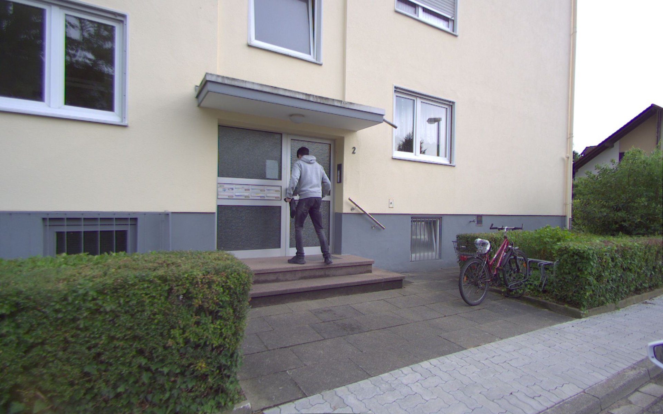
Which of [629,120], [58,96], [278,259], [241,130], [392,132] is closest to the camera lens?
[58,96]

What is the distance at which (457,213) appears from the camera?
25.5ft

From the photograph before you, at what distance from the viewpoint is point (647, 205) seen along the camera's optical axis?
733cm

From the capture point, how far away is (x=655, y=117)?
104 feet

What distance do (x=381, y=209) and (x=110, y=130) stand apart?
4480 millimetres

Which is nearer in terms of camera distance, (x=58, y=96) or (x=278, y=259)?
(x=58, y=96)

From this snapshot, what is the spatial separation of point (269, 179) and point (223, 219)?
1.01m

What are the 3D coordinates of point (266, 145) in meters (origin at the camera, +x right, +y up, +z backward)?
(-1.13, 1.04, -5.68)

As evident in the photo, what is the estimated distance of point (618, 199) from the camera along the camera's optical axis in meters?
7.72

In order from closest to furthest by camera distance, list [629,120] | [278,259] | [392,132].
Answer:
[278,259] < [392,132] < [629,120]

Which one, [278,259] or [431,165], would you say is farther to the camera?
[431,165]

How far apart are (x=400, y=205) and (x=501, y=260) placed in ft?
7.01

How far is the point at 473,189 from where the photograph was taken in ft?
26.1

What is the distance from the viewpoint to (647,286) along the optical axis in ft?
19.9

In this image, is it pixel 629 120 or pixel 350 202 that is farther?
pixel 629 120

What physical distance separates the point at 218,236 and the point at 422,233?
14.0ft

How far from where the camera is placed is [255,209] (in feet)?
18.2

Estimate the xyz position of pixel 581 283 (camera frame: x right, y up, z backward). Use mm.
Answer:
(3377, -971, -4641)

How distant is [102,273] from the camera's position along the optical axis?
23.4ft

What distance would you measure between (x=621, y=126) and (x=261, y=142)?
4066cm

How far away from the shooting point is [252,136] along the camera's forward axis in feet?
20.6

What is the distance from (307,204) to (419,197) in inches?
120

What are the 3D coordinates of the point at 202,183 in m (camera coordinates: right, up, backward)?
(-1.90, 0.36, -4.90)
